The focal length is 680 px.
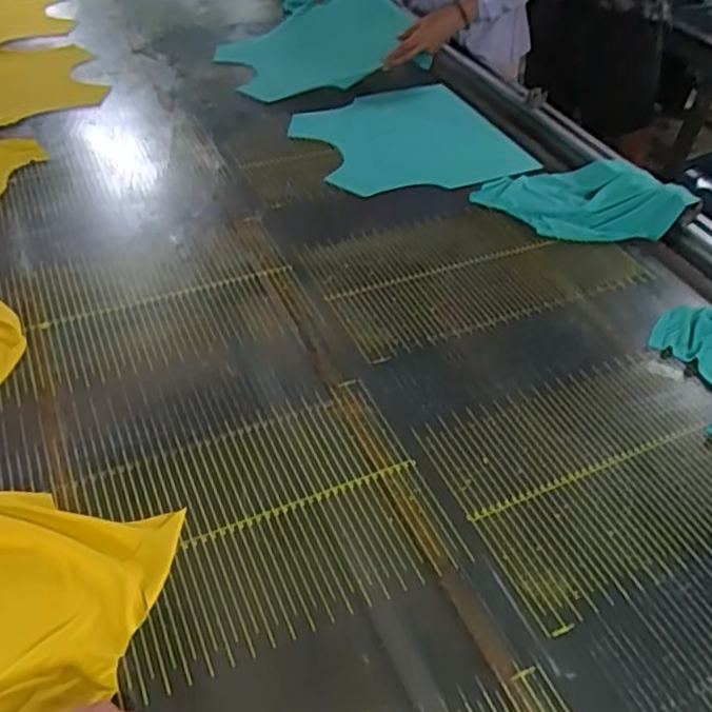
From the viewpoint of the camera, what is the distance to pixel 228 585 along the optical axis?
0.679 m

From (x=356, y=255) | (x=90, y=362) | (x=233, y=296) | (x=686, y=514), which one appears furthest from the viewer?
(x=356, y=255)

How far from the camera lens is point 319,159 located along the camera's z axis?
1.299 metres

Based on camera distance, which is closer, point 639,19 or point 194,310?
point 194,310

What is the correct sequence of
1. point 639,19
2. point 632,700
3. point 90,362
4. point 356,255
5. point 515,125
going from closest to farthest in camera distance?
point 632,700, point 90,362, point 356,255, point 515,125, point 639,19

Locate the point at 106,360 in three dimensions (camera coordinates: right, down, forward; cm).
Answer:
(-33.4, 0.6, 91.0)

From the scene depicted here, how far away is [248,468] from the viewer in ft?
2.554

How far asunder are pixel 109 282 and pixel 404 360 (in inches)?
17.55

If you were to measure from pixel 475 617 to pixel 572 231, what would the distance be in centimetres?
72.3

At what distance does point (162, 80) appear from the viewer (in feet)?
5.347

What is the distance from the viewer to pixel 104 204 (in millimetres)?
1197

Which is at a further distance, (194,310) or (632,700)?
(194,310)

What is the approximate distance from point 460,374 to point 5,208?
86.4 cm

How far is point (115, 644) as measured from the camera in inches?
24.61

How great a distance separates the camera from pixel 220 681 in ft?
1.998

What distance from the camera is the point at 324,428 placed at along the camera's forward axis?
0.824 m

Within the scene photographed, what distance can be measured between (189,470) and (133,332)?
0.267 metres

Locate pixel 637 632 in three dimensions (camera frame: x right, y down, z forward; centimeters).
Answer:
(27.5, 27.0, 66.3)

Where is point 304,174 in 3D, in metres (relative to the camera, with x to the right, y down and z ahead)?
(-0.093, -0.332, 1.241)

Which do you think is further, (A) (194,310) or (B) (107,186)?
(B) (107,186)

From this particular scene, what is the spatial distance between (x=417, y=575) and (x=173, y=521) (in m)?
0.261

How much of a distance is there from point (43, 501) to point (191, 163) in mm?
767

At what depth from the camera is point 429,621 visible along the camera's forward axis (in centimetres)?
66.2
